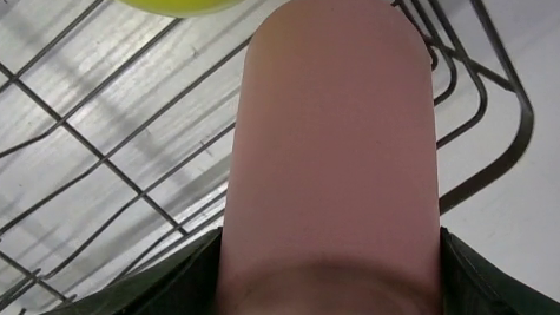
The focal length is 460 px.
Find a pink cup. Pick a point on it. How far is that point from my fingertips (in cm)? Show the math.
Where the fingertips would meet: pixel (331, 242), depth ≈ 14.9 cm
Pink cup: pixel (333, 176), depth ≈ 12.1 cm
Ahead = object depth − fingertip depth = 12.1 − 14.9 = -2.8 cm
Right of the fingertips ≈ 0.2 cm
Down from the fingertips ≈ -2.1 cm
Distance = √(ahead² + right² + down²) = √((-2.8)² + 0.2² + (-2.1)²) = 3.5 cm
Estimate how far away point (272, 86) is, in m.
0.146
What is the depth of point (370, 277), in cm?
11.4
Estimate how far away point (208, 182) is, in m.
0.309
